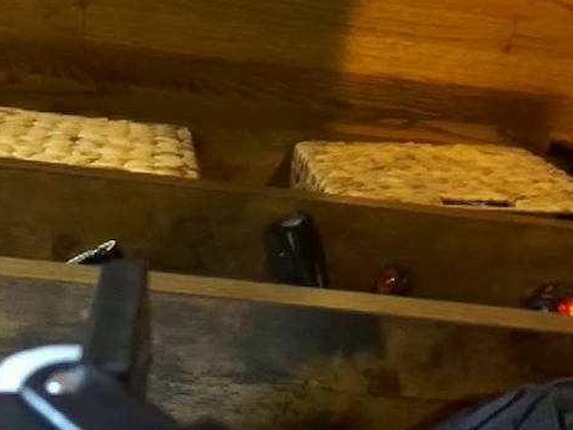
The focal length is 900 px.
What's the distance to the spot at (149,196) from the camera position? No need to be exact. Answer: 3 ft.
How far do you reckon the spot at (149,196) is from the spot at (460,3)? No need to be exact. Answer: 2 ft.
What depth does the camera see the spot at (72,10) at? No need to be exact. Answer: 4 ft.
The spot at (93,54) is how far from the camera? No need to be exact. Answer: 4 ft.
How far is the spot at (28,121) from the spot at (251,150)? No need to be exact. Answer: 1 ft.
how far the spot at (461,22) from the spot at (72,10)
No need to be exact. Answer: 2 ft.
